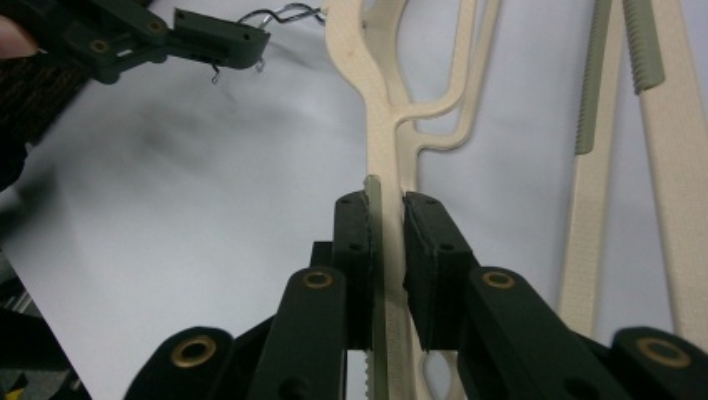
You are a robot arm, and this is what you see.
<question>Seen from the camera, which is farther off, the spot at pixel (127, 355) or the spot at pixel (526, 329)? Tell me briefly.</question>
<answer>My answer is the spot at pixel (127, 355).</answer>
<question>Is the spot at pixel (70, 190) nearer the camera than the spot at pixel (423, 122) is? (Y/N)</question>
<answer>N</answer>
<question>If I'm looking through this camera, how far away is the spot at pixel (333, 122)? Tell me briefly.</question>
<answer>It's 19.9 centimeters away.</answer>
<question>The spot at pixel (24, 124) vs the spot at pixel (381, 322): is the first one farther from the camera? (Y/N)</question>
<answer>Y</answer>
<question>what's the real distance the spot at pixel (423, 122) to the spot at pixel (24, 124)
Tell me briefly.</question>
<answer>approx 30.7 centimeters</answer>
